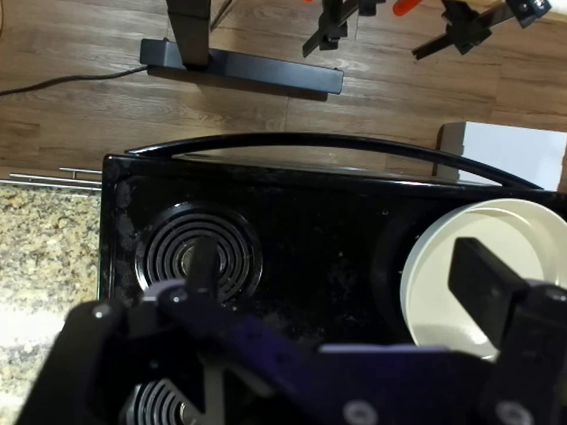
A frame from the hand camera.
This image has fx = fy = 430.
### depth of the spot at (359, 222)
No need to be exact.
68cm

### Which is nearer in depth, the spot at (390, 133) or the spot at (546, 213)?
the spot at (546, 213)

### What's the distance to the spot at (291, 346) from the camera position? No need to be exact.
9cm

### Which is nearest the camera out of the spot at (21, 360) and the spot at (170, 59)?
the spot at (21, 360)

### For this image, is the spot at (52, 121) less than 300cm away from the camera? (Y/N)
Y

